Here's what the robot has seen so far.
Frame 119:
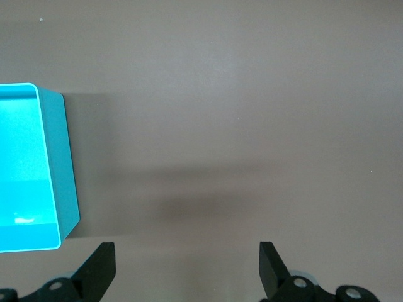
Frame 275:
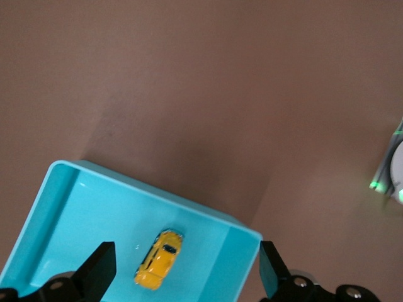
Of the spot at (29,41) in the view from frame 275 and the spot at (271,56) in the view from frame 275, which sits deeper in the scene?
the spot at (271,56) in the view from frame 275
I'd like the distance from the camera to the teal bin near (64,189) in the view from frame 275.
37.8 cm
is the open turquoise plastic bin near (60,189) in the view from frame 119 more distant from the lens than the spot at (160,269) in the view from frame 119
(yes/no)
no
